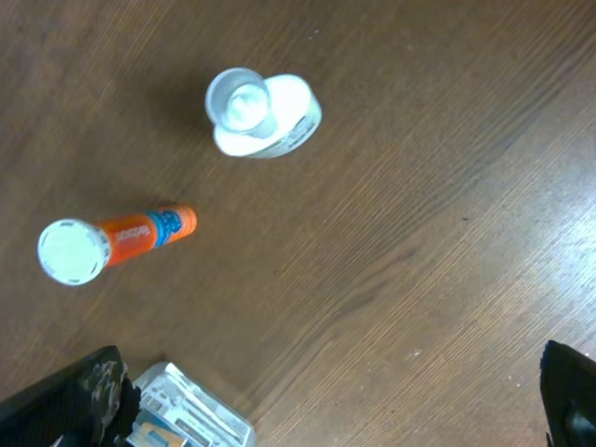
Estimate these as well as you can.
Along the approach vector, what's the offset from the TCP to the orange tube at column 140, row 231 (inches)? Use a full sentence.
The forward offset of the orange tube at column 140, row 231 from the gripper's fingertips along the gripper's pointing direction is 6.0 inches.
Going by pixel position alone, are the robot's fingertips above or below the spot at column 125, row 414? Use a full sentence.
In the camera image, the robot's fingertips are above the spot at column 125, row 414.
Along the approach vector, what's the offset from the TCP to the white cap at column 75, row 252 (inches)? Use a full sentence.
The forward offset of the white cap at column 75, row 252 from the gripper's fingertips along the gripper's pointing direction is 4.3 inches.
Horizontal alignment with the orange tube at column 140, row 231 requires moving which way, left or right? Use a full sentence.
To center on the orange tube at column 140, row 231, the arm must translate left.
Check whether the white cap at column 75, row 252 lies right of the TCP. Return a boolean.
False
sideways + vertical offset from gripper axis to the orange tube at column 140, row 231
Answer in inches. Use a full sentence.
The alignment correction needed for the orange tube at column 140, row 231 in the end effector's frame is 4.4 inches left and 1.5 inches down.
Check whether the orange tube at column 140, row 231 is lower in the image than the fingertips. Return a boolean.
False.
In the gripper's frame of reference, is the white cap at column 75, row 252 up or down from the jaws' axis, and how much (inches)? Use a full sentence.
The gripper's vertical error to the white cap at column 75, row 252, expressed in its own frame, is 1.1 inches down.
